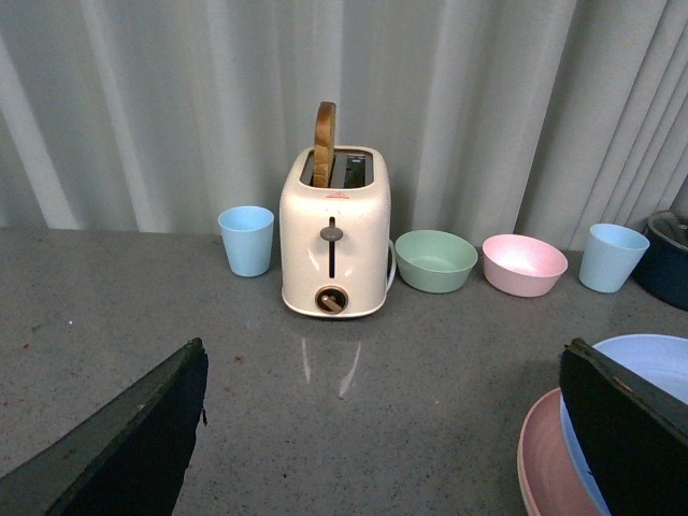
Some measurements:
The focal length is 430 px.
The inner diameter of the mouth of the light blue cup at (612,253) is 6.6 centimeters.
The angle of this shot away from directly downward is 60 degrees.
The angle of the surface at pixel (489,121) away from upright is 3 degrees.
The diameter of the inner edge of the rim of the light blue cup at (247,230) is 7.6 centimeters.
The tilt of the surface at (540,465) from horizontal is 33 degrees.
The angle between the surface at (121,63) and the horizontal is 86 degrees.
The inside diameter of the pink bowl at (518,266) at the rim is 10.6 centimeters.
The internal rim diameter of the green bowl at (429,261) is 11.7 centimeters.
